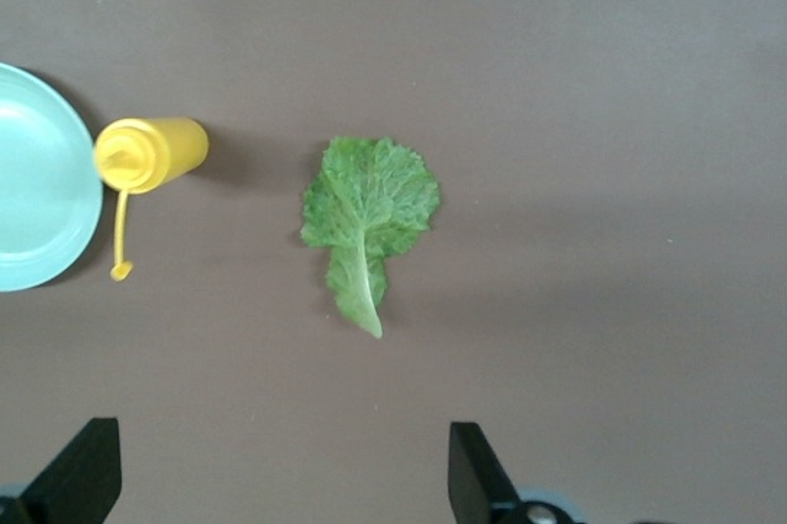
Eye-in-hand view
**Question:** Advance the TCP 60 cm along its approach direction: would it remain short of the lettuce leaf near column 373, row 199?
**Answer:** no

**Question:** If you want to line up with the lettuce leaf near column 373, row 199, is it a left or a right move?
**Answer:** right

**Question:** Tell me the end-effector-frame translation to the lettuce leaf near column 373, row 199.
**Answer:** right: 5.4 cm, then up: 5.0 cm, then forward: 32.5 cm

